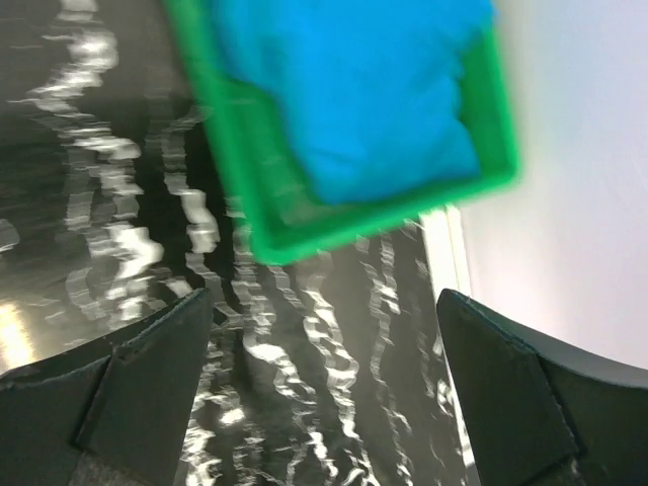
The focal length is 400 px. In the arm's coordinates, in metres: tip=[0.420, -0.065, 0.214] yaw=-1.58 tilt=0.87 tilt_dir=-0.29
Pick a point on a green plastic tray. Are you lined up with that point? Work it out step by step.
Green plastic tray: at (294, 227)
Spot straight below the gripper: (251, 261)
Gap right in the picture ≈ 0.032 m
Gap up in the picture ≈ 0.029 m
Picture right, in the arm's axes = (cos(yaw), sin(yaw)) = (cos(-1.58), sin(-1.58)) = (-0.009, -1.000)
Picture up, in the arm's axes = (-sin(yaw), cos(yaw)) = (1.000, -0.009)
Move = gap right × picture right + gap up × picture up = 0.032 × (-0.009, -1.000) + 0.029 × (1.000, -0.009) = (0.029, -0.032) m
Target = tip + move = (0.420, -0.065) + (0.029, -0.032) = (0.449, -0.097) m
Distance to move = √(0.029² + (-0.032)²) = 0.043 m
Lined up (within 0.02 m)? 0.043 ≥ 0.02, so no
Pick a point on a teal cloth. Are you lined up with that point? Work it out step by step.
Teal cloth: at (360, 75)
Spot straight below the gripper: (251, 261)
Gap right in the picture ≈ 0.082 m
Gap up in the picture ≈ 0.150 m
Picture right, in the arm's axes = (cos(yaw), sin(yaw)) = (cos(-1.58), sin(-1.58)) = (-0.009, -1.000)
Picture up, in the arm's axes = (-sin(yaw), cos(yaw)) = (1.000, -0.009)
Move = gap right × picture right + gap up × picture up = 0.082 × (-0.009, -1.000) + 0.150 × (1.000, -0.009) = (0.149, -0.083) m
Target = tip + move = (0.420, -0.065) + (0.149, -0.083) = (0.569, -0.148) m
Distance to move = √(0.149² + (-0.083)²) = 0.171 m
Lined up (within 0.02 m)? 0.171 ≥ 0.02, so no
